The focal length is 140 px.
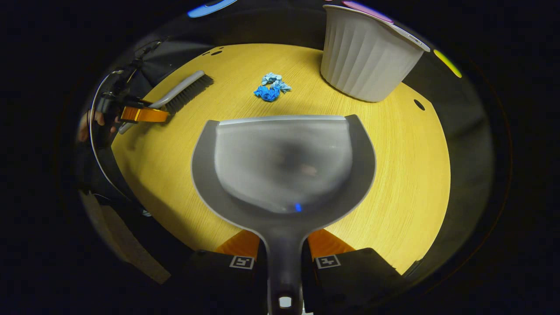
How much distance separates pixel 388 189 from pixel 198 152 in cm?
29.4

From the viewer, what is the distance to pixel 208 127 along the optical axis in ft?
0.543

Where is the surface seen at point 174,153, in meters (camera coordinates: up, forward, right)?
(0.017, 0.226, -0.219)

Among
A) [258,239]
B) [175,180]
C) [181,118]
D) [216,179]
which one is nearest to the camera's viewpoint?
[258,239]

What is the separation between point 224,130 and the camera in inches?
7.17

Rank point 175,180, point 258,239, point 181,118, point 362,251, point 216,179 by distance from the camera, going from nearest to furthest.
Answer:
1. point 362,251
2. point 258,239
3. point 216,179
4. point 175,180
5. point 181,118

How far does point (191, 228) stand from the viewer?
0.577 ft

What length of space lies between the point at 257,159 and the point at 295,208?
82 mm

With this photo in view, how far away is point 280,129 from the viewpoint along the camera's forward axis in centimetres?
17.9

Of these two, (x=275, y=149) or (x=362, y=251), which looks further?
(x=275, y=149)

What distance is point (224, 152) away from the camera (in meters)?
0.176

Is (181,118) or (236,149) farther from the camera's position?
(181,118)

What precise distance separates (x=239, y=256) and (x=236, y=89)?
1.132 ft

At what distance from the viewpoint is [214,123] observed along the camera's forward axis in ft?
0.578

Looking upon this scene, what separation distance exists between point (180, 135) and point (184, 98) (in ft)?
0.393

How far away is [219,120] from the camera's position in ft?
0.816

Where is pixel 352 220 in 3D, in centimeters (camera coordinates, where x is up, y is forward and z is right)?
(-10.2, 17.4, 10.9)

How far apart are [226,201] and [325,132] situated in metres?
0.155

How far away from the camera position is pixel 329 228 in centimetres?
17.4

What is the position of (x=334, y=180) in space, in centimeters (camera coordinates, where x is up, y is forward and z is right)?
(-2.7, 16.0, 6.6)

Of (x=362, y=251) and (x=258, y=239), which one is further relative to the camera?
(x=258, y=239)

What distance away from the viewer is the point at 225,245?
86 mm

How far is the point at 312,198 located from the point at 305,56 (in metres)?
0.495
